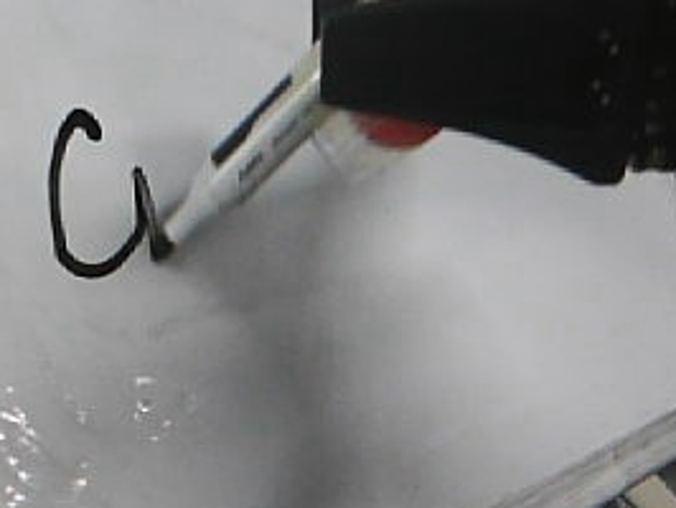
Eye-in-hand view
Given 32in, is the spot at column 410, row 397 nearer the camera than that? Answer: yes
How far from the spot at column 354, row 311 is the spot at column 110, row 224? Answer: 4.1in
What's the z-distance of the spot at column 570, row 166 from the camera? Answer: 11.7in
Determine whether the spot at column 395, row 359 or the spot at column 110, row 224 is closer to the camera. Answer: the spot at column 110, row 224
